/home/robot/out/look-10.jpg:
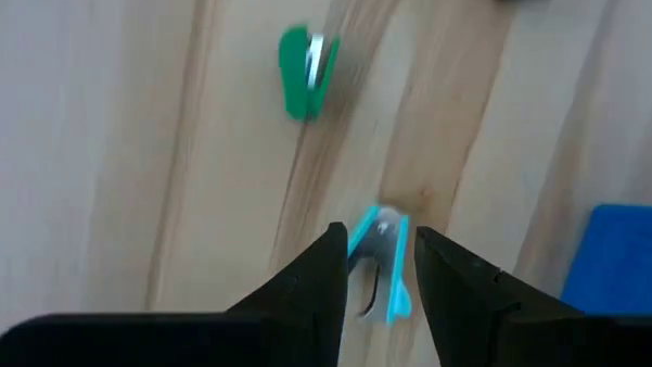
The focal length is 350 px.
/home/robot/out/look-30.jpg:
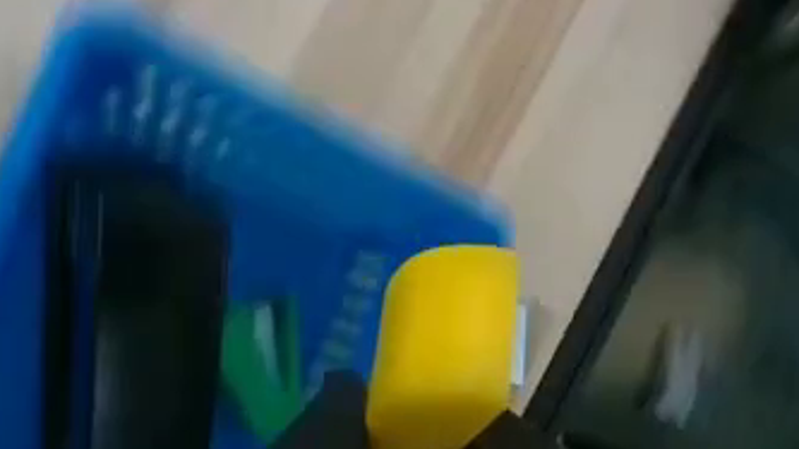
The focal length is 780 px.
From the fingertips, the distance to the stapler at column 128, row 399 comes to 7.9 cm.
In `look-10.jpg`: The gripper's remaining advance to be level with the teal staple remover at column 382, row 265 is 5.0 cm.
